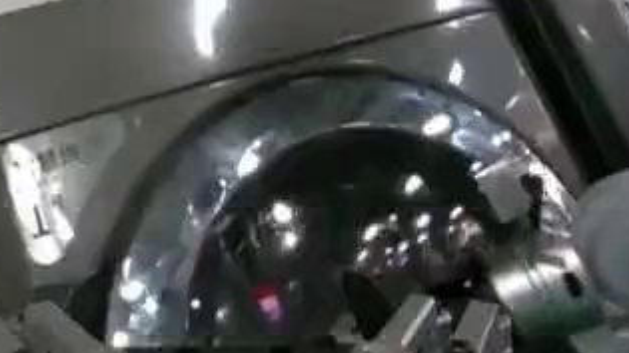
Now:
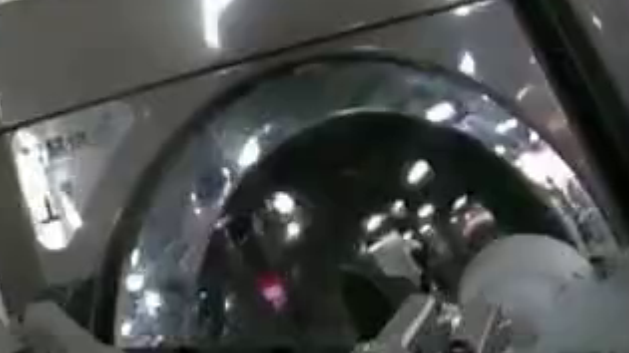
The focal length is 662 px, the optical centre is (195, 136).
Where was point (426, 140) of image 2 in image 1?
[420, 154]
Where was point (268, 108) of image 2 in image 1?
[262, 122]
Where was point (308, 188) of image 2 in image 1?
[304, 199]
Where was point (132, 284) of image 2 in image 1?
[125, 293]
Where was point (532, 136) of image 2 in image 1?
[522, 149]
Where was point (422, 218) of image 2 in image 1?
[418, 229]
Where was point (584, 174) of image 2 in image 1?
[574, 186]
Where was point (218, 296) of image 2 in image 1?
[211, 305]
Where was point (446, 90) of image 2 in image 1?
[438, 104]
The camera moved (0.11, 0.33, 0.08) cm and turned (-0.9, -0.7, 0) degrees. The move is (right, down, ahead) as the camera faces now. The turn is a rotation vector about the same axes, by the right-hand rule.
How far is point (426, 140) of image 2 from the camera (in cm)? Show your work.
In image 1: (420, 154)
Lens distortion: small
With the camera's turn undone = (420, 154) rotated by (0.9, 0.7, 0) degrees = (429, 144)
Shift in y = 144 - 140 = 4 px, too small to triangulate
Depth ~ 70.0 cm
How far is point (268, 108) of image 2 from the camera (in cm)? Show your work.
In image 1: (262, 122)
Lens distortion: small
With the camera's turn undone = (262, 122) rotated by (0.9, 0.7, 0) degrees = (270, 112)
Shift in y = 112 - 108 = 4 px, too small to triangulate
Depth ~ 67.2 cm
